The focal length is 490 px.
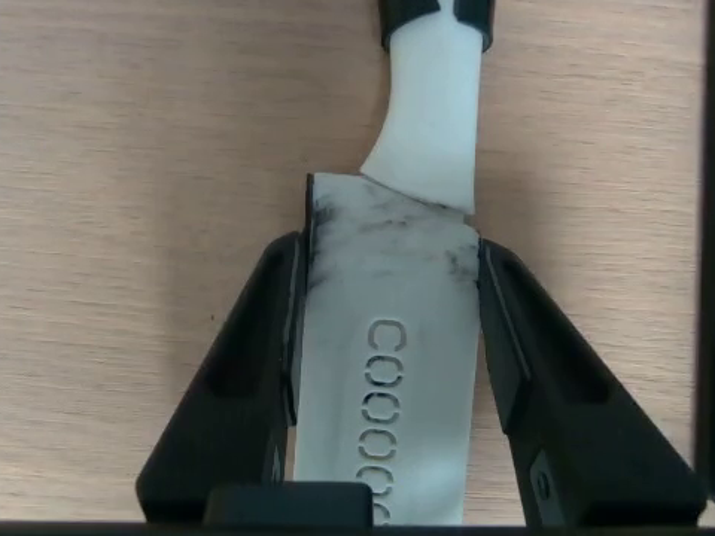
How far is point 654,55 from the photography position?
0.130m

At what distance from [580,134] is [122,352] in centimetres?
13.4

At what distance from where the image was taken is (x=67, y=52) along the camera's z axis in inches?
4.95

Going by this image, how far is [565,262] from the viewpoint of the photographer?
5.10 inches

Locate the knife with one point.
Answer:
(392, 389)

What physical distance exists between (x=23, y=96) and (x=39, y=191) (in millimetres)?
26

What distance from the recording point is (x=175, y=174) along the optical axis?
4.98 inches

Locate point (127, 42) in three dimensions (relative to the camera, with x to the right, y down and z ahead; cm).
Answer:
(-6.1, -6.0, 12.6)

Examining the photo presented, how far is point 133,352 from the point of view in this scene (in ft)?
0.414

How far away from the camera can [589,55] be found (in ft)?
0.424

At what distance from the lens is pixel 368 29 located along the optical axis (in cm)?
13.1

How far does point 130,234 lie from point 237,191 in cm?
3.0

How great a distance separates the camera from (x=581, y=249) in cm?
12.9

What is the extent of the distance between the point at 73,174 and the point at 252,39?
0.194 ft

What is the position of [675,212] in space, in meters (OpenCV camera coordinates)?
(0.085, -0.015, 0.129)
